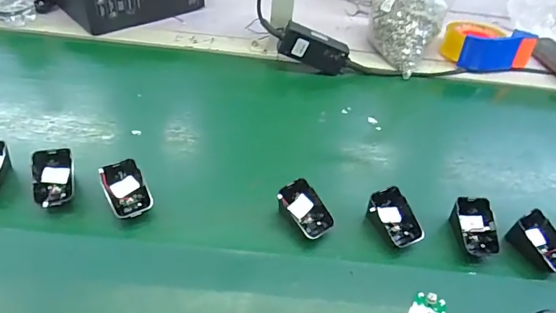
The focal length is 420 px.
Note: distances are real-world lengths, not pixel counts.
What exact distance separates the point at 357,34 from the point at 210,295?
598mm

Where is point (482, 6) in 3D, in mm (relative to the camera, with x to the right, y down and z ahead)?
(832, -611, 1712)

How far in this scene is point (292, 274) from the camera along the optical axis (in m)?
0.447

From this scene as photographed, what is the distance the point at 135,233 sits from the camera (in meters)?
0.493

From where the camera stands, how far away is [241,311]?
16.54 inches

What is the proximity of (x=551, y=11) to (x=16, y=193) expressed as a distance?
1059 millimetres

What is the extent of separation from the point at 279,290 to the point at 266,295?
1.5 centimetres

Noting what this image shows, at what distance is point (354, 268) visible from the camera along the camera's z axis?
460 millimetres

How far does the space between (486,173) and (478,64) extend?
287 mm

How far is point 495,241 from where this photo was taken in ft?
1.601

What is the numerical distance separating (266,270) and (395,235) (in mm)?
162

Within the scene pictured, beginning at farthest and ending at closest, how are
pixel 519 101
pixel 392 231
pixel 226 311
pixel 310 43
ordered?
pixel 519 101
pixel 310 43
pixel 392 231
pixel 226 311

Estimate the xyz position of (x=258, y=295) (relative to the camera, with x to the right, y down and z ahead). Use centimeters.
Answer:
(-2.0, 14.2, 43.2)

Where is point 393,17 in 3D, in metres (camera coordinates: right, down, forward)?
(0.203, -0.244, 0.739)

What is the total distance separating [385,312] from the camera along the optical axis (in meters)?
0.436

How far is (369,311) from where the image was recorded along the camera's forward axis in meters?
0.434

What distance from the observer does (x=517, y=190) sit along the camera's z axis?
571 mm

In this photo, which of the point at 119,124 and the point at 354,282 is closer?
the point at 354,282

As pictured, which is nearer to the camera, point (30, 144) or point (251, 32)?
point (30, 144)

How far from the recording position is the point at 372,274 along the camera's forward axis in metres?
0.460

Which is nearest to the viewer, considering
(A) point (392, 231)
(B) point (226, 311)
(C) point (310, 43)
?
(B) point (226, 311)

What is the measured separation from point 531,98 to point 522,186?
0.357 meters

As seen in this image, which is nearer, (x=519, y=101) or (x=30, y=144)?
(x=30, y=144)
